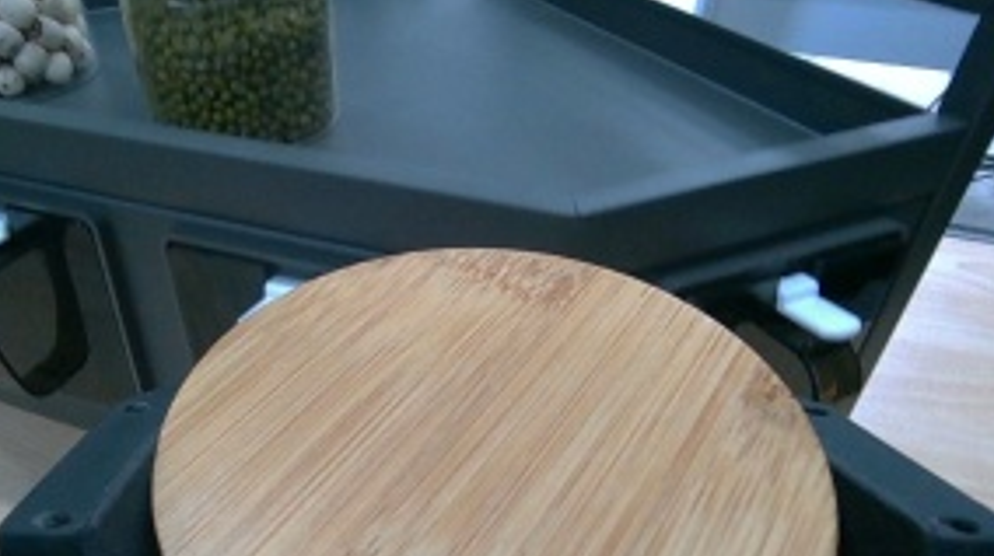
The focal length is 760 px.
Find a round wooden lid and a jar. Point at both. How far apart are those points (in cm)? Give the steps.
Round wooden lid: at (495, 519), depth ≈ 6.9 cm
Jar: at (229, 26), depth ≈ 21.4 cm
Difference across the image ≈ 12.7 cm
Depth difference = 21.4 − 6.9 = 14.5 cm
Total distance = √(difference across the image² + depth difference²) = √(12.7² + 14.5²) = 19.3 cm
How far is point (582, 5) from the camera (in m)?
0.336
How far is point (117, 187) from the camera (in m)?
0.218
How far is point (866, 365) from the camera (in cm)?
25.3
